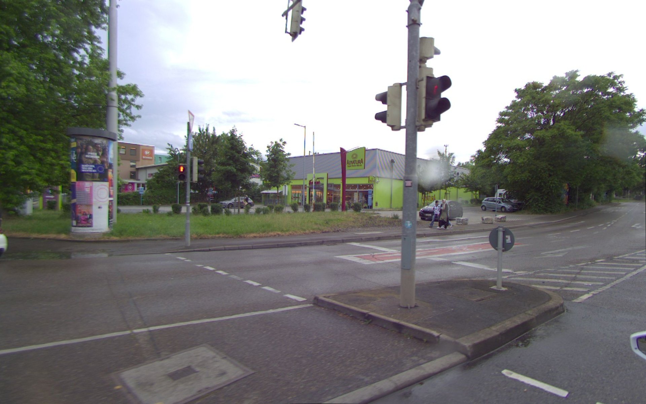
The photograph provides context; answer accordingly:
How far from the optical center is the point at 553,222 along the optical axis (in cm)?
2256

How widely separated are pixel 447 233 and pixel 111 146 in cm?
1599

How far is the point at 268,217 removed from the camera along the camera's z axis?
17782 millimetres

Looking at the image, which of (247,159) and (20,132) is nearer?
(20,132)

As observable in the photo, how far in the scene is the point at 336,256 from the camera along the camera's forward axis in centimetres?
982

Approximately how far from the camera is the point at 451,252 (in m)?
10.8

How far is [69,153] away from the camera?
1562 centimetres

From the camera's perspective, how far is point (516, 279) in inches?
277

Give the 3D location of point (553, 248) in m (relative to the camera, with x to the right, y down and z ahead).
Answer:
(8.22, 1.51, 11.93)

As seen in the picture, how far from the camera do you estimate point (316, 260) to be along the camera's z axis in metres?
9.23

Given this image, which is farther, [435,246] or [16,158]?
[16,158]

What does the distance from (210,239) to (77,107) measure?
9653mm

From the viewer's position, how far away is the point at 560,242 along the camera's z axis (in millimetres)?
13142

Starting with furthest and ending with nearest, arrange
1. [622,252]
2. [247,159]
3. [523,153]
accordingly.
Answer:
[523,153], [247,159], [622,252]

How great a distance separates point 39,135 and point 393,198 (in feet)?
126

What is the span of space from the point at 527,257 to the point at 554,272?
2.54m

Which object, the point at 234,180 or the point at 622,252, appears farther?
the point at 234,180

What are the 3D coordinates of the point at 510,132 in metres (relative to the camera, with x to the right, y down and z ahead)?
(19.12, -7.17, 34.30)

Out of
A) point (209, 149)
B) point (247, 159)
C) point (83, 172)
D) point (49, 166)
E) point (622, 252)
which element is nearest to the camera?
point (622, 252)

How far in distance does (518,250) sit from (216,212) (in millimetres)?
15683

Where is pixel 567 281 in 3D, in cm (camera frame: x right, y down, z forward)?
(493, 152, 675)

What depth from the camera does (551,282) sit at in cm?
674

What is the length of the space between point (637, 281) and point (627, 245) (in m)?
7.46
